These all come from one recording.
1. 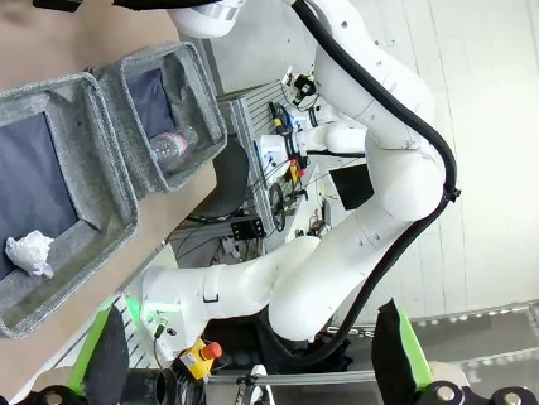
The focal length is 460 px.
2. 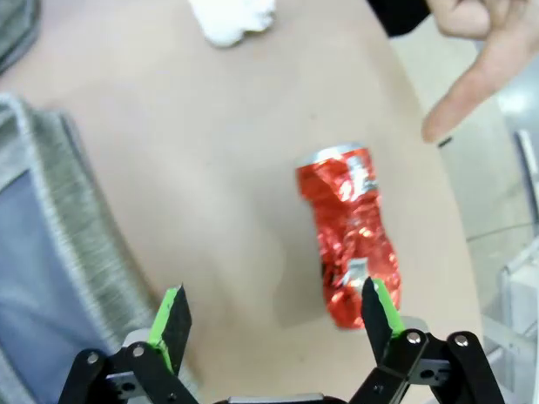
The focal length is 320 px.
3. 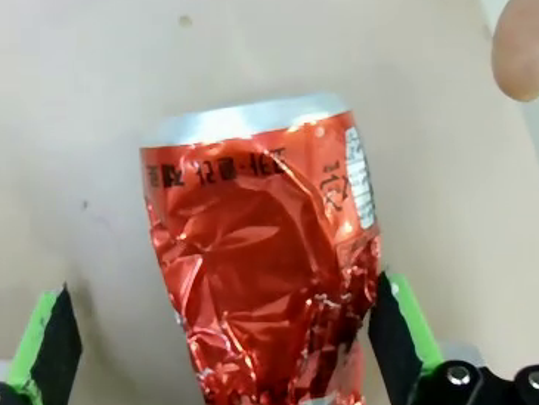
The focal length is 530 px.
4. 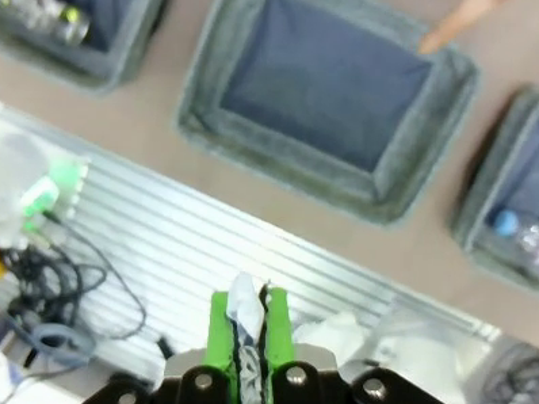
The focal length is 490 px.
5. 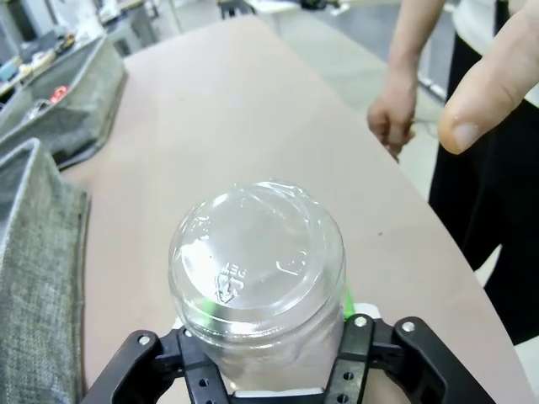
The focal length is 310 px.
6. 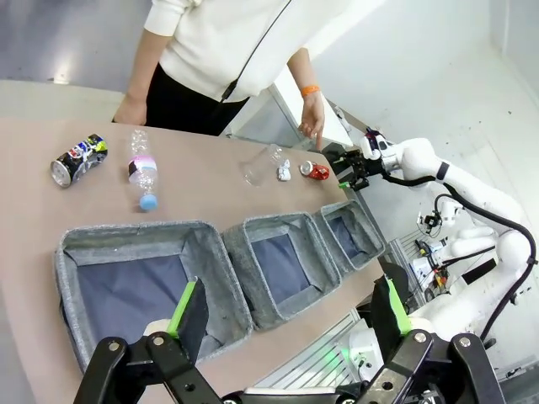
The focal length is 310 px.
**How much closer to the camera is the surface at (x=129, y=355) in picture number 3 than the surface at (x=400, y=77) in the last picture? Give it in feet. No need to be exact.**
9

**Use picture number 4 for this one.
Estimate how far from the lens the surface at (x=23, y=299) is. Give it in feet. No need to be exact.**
3

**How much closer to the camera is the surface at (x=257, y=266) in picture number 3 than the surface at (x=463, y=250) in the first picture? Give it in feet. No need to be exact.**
11

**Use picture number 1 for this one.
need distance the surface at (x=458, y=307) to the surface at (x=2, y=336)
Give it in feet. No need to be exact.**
13

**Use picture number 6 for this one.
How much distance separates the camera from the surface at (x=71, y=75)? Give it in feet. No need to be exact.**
5

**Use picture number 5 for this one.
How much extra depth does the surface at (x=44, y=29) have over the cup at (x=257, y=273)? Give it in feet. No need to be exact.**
11

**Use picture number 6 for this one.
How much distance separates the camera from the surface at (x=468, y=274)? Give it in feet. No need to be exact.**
8

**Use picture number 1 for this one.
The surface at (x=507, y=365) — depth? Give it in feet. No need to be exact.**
10

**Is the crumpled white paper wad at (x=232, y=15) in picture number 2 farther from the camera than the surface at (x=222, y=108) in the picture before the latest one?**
No.

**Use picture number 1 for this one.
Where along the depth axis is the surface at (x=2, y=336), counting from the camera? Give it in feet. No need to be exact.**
1

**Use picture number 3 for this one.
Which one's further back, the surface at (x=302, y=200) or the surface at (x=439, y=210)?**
surface at (x=439, y=210)

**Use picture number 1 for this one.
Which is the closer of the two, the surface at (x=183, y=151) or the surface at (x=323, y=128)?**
surface at (x=183, y=151)

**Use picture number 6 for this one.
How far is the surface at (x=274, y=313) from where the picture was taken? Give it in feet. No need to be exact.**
2

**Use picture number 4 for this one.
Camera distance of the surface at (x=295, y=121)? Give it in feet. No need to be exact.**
2

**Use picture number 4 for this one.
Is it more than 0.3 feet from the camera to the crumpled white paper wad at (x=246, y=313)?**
Yes.

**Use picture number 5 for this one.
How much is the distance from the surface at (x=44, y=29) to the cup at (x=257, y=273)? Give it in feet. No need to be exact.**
20

